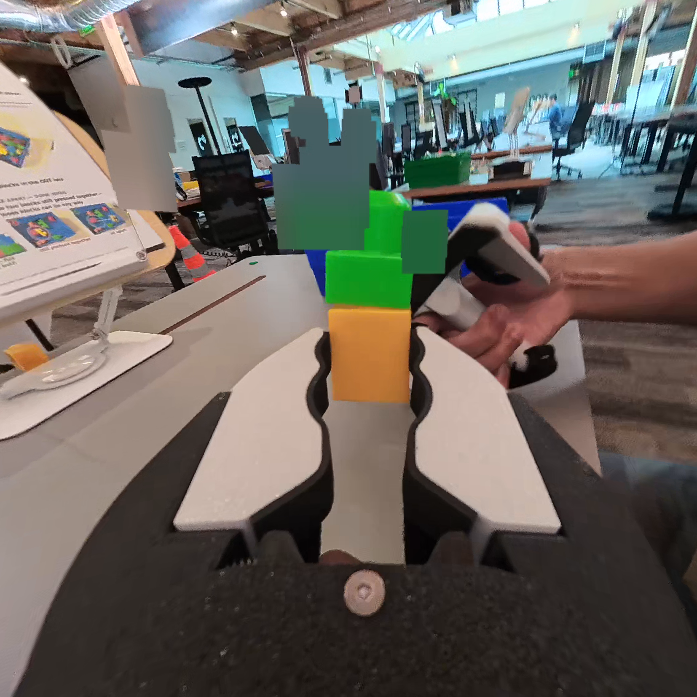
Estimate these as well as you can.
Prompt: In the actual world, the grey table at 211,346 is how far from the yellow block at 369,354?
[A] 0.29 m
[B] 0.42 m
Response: B

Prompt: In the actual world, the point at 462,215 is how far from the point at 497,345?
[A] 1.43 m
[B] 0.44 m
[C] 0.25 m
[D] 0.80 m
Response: B

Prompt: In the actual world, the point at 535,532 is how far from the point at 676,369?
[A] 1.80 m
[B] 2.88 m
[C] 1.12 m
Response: A

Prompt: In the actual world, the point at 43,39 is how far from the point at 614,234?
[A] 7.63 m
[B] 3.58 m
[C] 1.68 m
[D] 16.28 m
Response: A

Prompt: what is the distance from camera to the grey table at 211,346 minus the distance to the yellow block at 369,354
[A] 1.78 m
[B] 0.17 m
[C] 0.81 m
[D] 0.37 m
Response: D

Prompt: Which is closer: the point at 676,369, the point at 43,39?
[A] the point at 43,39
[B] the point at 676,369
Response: B

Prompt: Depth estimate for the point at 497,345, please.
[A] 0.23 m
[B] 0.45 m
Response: A

